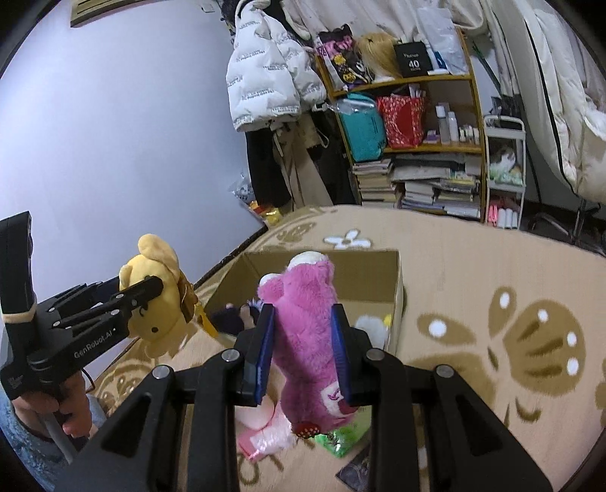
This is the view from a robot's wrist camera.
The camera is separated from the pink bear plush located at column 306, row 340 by 11.3 cm.
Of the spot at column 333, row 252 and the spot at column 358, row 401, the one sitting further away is the spot at column 333, row 252.
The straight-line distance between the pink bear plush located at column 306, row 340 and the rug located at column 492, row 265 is 38.6 cm.
